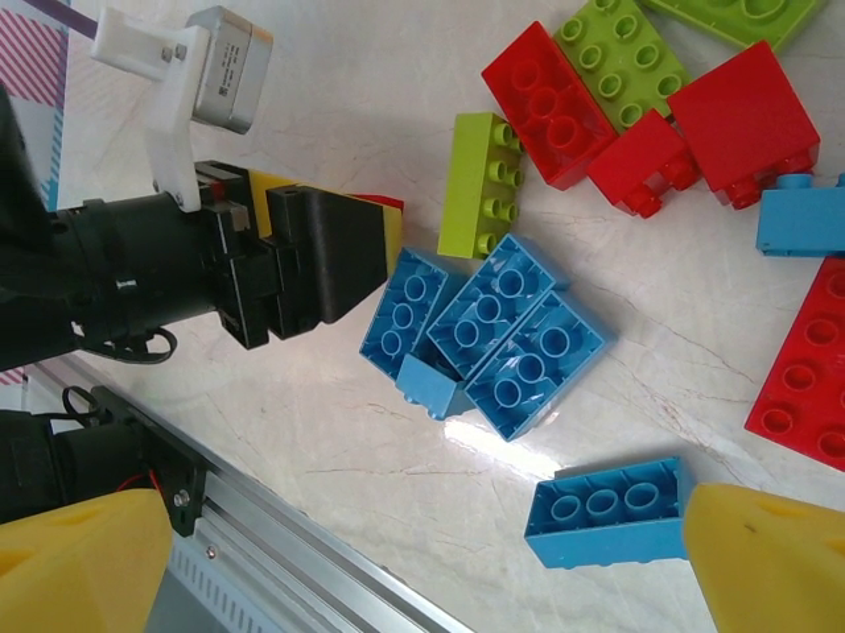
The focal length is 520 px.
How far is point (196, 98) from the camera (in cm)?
19.8
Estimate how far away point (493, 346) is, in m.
0.239
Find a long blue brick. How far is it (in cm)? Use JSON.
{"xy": [559, 342], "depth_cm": 22.1}
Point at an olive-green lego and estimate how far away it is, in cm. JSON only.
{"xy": [485, 174], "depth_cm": 22.6}
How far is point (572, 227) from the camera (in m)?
0.233
